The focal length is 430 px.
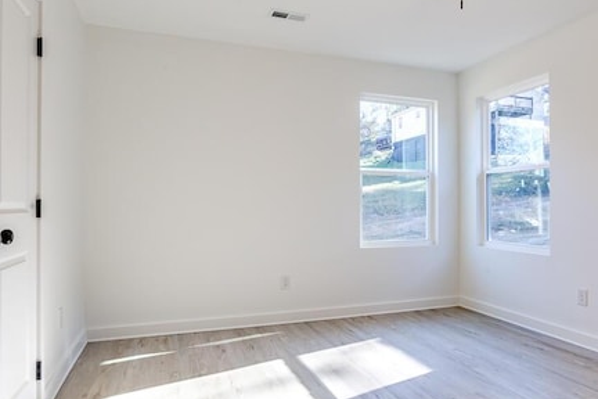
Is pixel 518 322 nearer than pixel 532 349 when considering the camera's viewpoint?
No

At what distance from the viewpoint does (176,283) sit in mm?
3650

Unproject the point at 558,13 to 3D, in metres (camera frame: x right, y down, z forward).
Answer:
(1.93, -1.38, 3.03)

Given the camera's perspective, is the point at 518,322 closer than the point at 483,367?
No

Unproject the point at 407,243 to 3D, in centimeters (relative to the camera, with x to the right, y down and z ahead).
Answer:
(114, 45, 435)

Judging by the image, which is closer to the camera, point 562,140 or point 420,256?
point 562,140

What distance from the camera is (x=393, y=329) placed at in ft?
12.0

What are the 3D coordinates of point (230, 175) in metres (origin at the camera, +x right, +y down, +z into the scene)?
(-0.59, -0.21, 3.80)

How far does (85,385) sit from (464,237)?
11.7ft

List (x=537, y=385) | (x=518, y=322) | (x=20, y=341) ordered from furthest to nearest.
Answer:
(x=518, y=322) → (x=537, y=385) → (x=20, y=341)

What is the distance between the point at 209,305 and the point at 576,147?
10.6ft

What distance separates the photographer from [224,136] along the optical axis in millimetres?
3789

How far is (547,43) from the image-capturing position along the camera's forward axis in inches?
133

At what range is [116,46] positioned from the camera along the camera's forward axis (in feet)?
11.7

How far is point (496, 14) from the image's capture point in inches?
121

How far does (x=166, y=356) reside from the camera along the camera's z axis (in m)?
3.10

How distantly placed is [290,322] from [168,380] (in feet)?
4.61

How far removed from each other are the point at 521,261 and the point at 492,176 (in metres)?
0.91

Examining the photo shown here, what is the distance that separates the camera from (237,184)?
381 centimetres

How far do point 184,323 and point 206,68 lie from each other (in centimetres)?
218

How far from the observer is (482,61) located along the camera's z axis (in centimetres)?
410

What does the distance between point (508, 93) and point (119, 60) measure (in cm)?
342

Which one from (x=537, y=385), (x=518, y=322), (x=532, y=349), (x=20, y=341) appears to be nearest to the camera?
(x=20, y=341)
